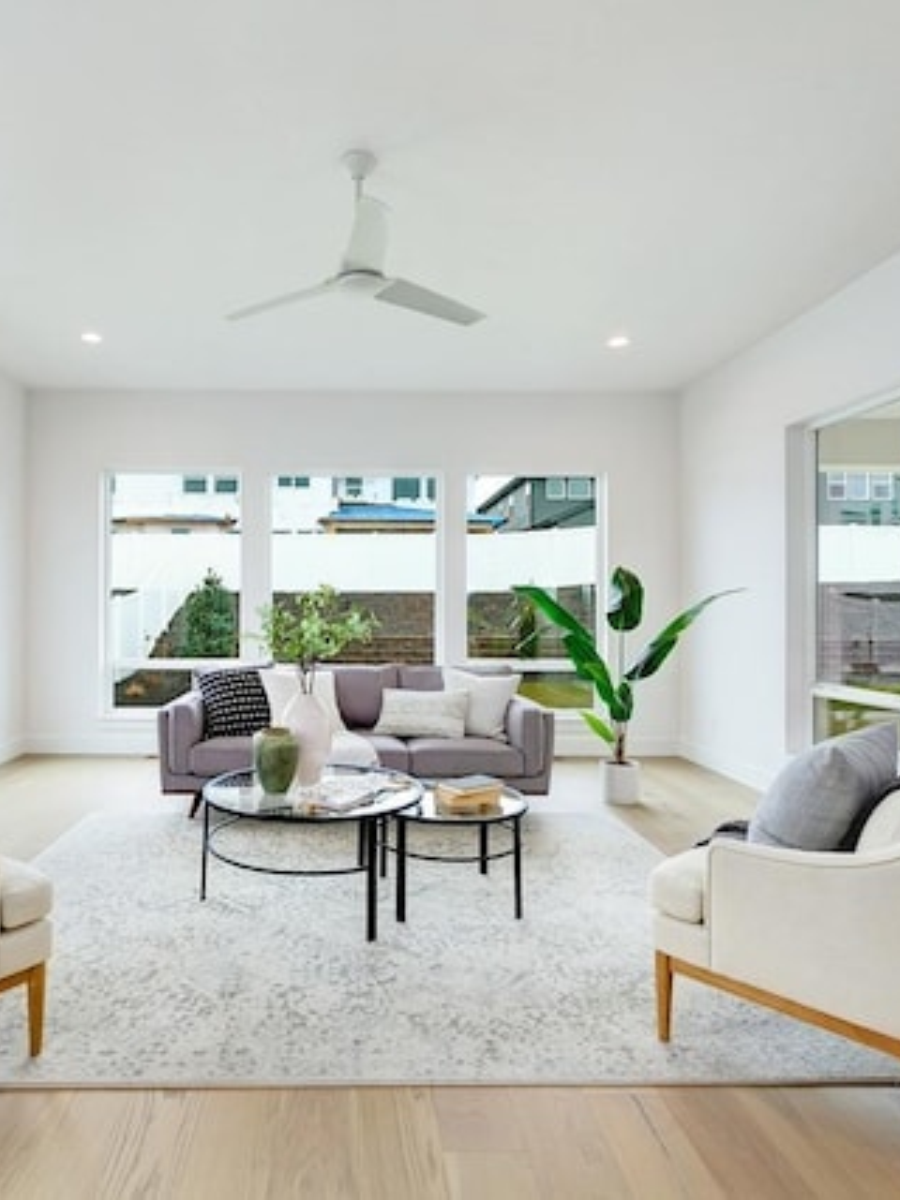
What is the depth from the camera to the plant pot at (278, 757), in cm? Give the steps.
Edges: (275, 726), (275, 797)
True size across the view ≈ 27.8 cm
Apparent size = 797 - 726 = 71 px
Focal length ≈ 820 px
Depth = focal length × true size / apparent size = 820 × 27.8 / 71 = 321.1 cm
